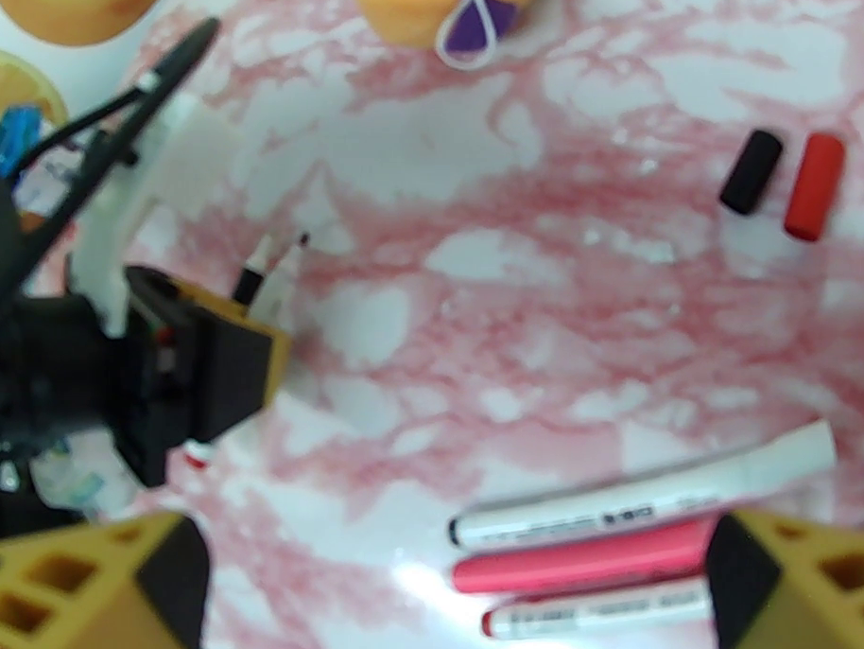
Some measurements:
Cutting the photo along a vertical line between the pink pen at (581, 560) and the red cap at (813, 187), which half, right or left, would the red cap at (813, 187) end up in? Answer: right
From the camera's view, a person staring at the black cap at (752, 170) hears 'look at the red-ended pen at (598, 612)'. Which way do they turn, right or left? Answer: left
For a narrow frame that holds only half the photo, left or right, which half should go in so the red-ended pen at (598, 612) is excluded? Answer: left
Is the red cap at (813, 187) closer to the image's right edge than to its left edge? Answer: yes
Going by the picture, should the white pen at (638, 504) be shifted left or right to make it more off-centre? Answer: right
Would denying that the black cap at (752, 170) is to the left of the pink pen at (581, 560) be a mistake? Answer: no
